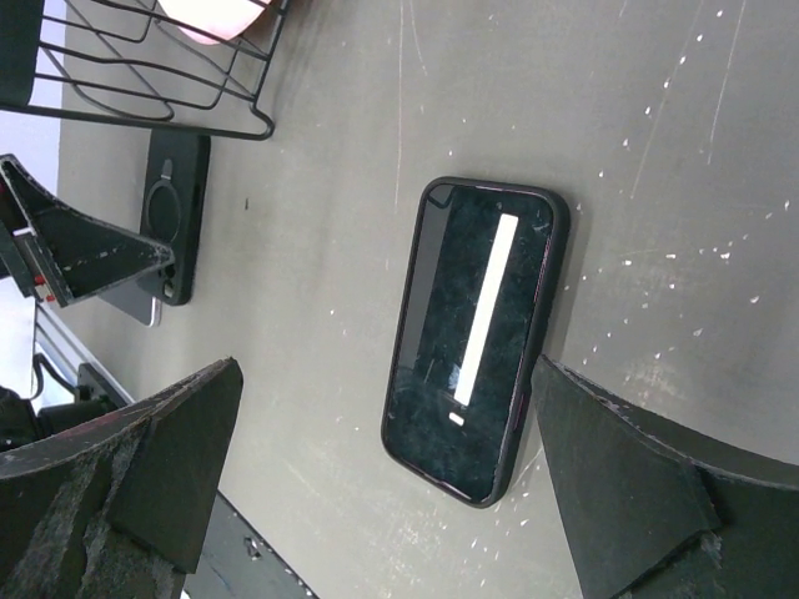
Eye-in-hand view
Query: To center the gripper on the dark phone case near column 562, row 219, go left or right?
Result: Right
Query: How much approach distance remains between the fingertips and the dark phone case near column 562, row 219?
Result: 0.08 meters
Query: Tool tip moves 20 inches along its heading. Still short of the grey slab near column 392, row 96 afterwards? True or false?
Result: False
